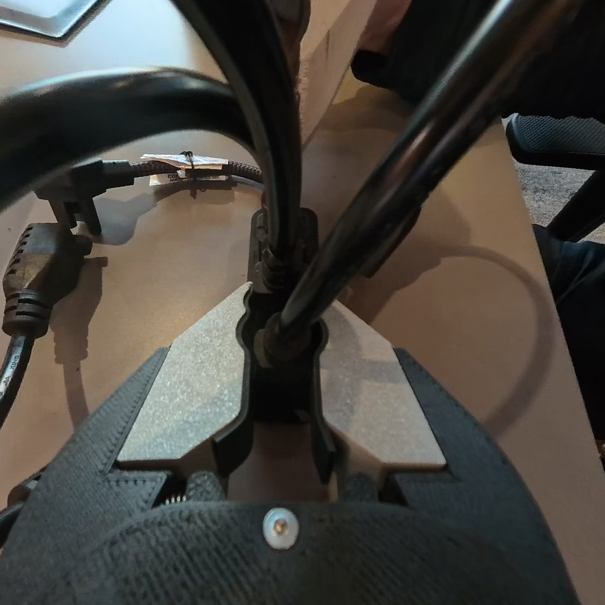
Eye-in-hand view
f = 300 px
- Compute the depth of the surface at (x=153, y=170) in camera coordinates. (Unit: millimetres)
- approximately 198 millimetres
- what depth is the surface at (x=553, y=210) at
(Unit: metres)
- approximately 1.212 metres
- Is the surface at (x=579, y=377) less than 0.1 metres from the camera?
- no
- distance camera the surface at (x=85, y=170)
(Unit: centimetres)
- approximately 16.4 centimetres
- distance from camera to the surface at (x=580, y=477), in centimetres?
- approximately 15.2 centimetres
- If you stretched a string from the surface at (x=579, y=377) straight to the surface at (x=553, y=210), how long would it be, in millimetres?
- approximately 1214 millimetres
